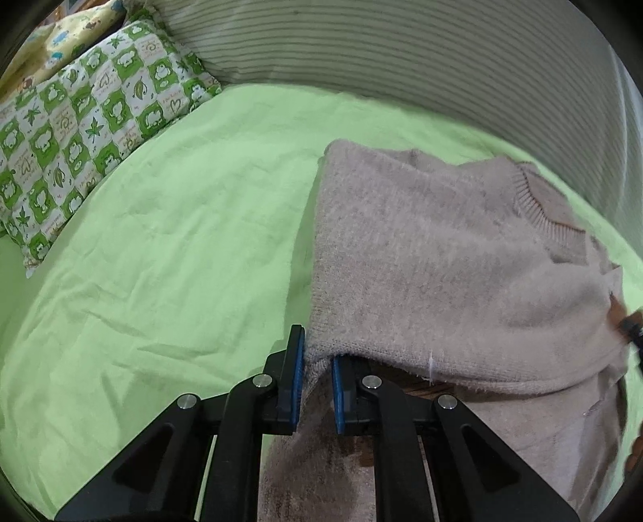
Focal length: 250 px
At which pixel can you see a fuzzy beige sweater, and how far away, in inches?
x=441, y=261, 4.4 in
What's the depth to the surface at x=136, y=209? Reply in plain English.
The surface at x=136, y=209 is at a depth of 6.8 in.
Depth check: is the surface at x=456, y=223 in front of the green sheet located at x=180, y=241 from the camera's point of view?
Yes
The surface at x=453, y=305 is how far from the camera? Reply in plain English.
Along the camera's viewing axis, the surface at x=453, y=305 is 4.0 in out.
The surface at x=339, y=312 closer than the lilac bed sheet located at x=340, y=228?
I'd need a view that shows the lilac bed sheet, and this one doesn't.
